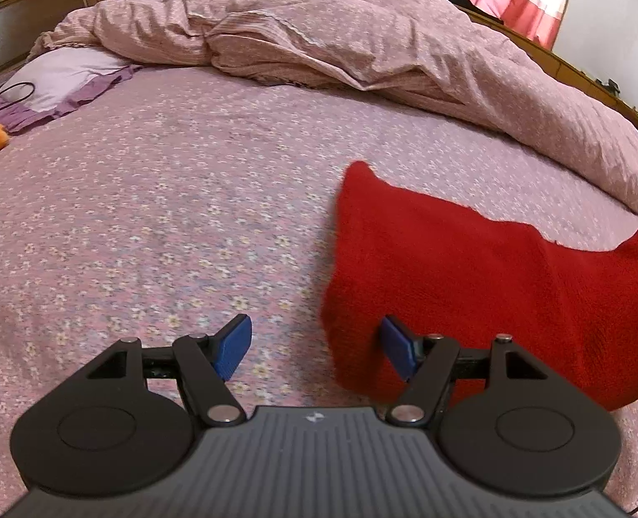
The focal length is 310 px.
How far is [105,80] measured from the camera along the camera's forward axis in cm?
43.7

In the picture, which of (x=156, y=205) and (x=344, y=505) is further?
(x=156, y=205)

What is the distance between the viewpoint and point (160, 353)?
8.8cm

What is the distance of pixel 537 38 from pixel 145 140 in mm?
2857

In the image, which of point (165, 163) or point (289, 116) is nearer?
point (165, 163)

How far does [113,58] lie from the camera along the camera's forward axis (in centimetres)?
48.5

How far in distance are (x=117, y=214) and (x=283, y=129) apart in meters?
0.24

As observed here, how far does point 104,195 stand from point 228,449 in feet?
1.02

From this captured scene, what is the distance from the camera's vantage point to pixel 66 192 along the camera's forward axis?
25.2 cm

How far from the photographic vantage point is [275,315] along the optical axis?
21.4cm

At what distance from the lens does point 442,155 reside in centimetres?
42.7

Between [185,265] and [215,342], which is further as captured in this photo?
[185,265]

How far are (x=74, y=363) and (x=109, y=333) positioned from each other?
3.7 cm

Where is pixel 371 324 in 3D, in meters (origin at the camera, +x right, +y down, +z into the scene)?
(0.027, 0.034, 0.158)

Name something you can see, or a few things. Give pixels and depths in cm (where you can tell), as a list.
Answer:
- lilac pillow (63, 79)
- pink flowered bedsheet (171, 195): 27.5 cm
- crumpled pink duvet (338, 45): 46.6 cm
- red knitted garment (463, 278)

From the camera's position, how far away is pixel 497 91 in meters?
0.46

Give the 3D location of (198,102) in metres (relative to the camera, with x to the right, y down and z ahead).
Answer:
(-0.191, -0.249, 0.425)

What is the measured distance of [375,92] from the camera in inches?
20.83
